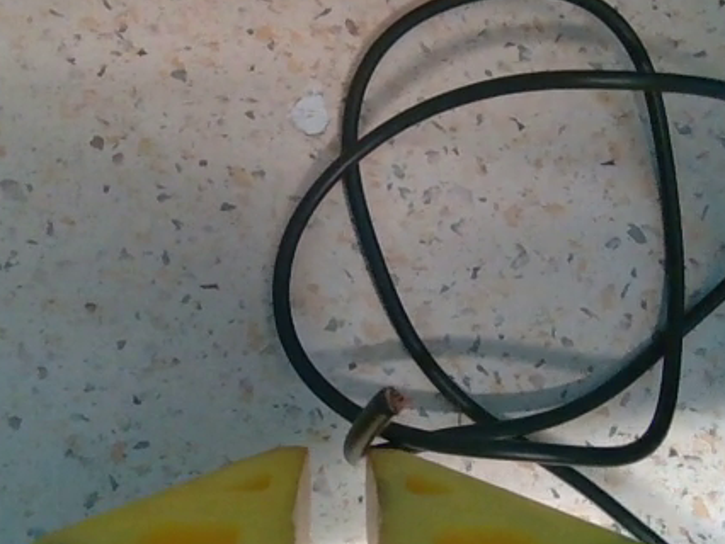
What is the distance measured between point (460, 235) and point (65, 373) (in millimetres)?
78

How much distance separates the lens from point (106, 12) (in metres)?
0.119

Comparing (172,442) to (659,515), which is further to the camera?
(659,515)

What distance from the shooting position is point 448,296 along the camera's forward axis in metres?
0.131

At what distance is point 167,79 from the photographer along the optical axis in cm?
12.1

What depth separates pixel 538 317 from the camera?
0.445ft

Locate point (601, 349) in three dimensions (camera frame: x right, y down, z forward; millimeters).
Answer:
(49, 16, 138)

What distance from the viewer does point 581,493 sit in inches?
5.35

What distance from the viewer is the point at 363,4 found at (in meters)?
0.130

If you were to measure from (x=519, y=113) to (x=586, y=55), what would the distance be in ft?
0.067

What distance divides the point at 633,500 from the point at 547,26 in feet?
0.326

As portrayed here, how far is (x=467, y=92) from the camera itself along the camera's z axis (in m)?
0.130

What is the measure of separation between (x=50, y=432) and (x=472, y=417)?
77 mm

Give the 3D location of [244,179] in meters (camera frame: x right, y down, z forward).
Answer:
(-0.022, -0.018, 0.123)

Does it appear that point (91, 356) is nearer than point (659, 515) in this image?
Yes

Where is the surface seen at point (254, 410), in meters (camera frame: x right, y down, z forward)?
(-0.020, 0.025, 0.122)

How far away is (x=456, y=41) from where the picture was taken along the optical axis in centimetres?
13.4

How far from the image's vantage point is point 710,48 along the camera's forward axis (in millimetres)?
148

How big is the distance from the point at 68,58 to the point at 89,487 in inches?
3.04

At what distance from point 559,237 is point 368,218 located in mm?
41
